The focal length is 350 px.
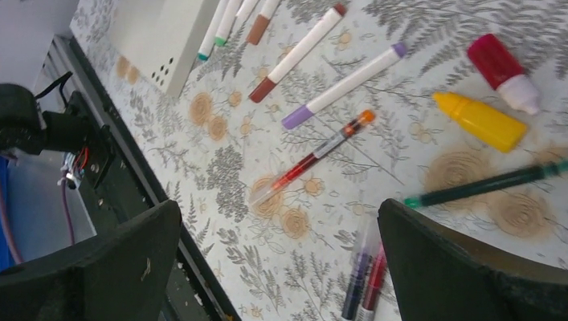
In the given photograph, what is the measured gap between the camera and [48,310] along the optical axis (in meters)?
0.065

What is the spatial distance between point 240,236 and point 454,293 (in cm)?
28.8

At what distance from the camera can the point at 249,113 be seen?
36.6 cm

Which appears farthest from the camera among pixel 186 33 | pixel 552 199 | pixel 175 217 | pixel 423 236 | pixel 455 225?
pixel 186 33

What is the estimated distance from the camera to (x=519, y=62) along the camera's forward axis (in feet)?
0.743

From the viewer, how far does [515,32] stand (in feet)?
0.755

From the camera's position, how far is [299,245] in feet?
1.025

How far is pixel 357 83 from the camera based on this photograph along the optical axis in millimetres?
290

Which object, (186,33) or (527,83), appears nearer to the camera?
(527,83)

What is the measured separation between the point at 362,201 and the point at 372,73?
0.343 ft

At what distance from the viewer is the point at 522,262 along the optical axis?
0.080 m

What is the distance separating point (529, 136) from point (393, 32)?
0.127 m

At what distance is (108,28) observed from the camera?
1.921ft

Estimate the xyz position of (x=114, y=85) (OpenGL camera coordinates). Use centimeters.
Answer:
(-27.0, 12.0, -55.0)

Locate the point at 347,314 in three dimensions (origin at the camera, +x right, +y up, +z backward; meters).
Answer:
(0.049, -0.120, -0.269)

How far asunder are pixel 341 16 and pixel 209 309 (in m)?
0.323

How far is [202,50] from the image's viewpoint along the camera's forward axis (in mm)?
408

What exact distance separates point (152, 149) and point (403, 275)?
1.361 feet

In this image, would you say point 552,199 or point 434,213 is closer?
point 552,199

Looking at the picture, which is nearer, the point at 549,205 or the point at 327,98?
the point at 549,205

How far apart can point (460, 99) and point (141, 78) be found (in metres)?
0.429

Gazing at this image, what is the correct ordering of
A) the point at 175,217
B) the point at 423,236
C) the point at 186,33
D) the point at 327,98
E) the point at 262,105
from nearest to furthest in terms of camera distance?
the point at 423,236 < the point at 175,217 < the point at 327,98 < the point at 262,105 < the point at 186,33

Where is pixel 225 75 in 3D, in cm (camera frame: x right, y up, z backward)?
(-6.7, 9.6, -39.6)
